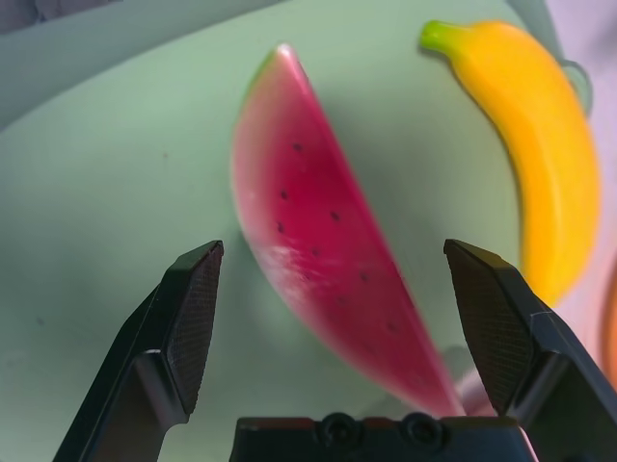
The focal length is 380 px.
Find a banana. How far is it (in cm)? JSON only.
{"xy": [515, 81], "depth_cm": 17.1}
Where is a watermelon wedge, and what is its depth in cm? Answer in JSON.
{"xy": [309, 226], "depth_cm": 11.1}
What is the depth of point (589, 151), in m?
0.178
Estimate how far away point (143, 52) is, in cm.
14.1
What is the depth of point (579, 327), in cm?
22.8
